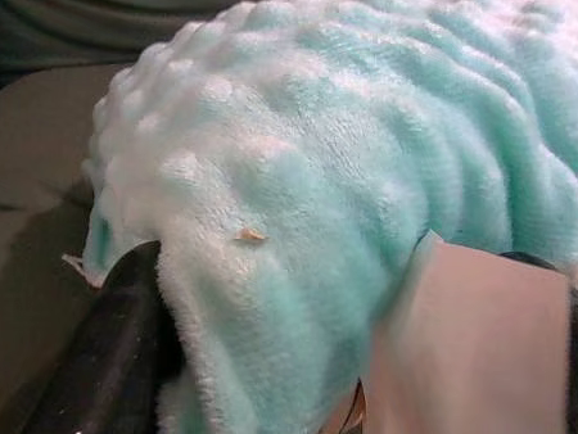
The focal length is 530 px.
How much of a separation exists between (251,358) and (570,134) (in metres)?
0.084

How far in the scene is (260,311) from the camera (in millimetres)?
72

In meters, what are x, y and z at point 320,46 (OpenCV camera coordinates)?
(0.007, -0.038, 0.115)

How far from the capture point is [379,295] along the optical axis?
0.277 ft

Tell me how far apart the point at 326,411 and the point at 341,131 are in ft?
0.160

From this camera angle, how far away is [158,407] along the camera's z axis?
0.227ft

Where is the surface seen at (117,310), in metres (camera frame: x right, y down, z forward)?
(-0.023, 0.012, 0.068)

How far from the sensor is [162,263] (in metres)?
0.077

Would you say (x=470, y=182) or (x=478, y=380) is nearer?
(x=478, y=380)

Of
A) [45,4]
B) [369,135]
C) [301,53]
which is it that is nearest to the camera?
[369,135]

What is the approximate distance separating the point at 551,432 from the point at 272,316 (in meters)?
0.039

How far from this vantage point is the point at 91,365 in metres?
0.061

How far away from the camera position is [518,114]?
0.102 metres

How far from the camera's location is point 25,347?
18.4 cm

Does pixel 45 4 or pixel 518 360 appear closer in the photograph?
pixel 518 360

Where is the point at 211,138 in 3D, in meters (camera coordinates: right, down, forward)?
(-0.015, -0.016, 0.102)

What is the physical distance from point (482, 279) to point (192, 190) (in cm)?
4.9

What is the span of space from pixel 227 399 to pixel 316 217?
1.25 inches

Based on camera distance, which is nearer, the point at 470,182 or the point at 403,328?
the point at 403,328

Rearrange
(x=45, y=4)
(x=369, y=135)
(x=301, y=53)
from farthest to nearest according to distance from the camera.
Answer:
(x=45, y=4)
(x=301, y=53)
(x=369, y=135)

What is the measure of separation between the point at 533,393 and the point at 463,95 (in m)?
0.063

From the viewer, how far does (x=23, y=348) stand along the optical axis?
0.184 metres

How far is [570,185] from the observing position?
103 mm
